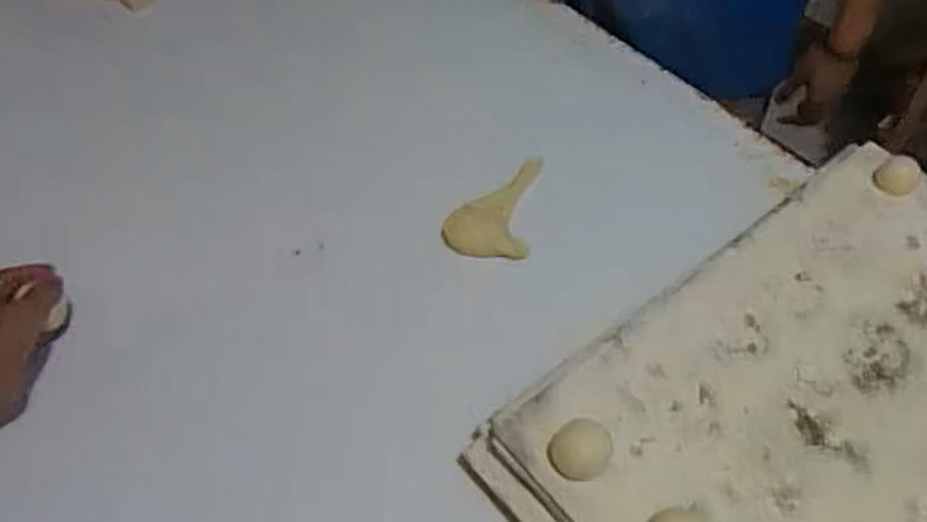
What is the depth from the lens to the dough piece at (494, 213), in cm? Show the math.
Edges: (524, 161), (523, 259)
Real size across the view ≈ 10.8 cm
Size in the image = √((524 − 523)² + (259 − 161)²) = 98 px
Focal length ≈ 720 px
Depth = focal length × real size ÷ size in the image = 720 × 10.8 ÷ 98 = 79.3 cm
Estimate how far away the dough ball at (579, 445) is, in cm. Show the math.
Edges: (546, 450), (613, 449)
Real size across the view ≈ 5.2 cm
Size in the image = √((613 − 546)² + (450 − 449)²) = 67 px
Depth = focal length × real size ÷ size in the image = 720 × 5.2 ÷ 67 = 55.9 cm
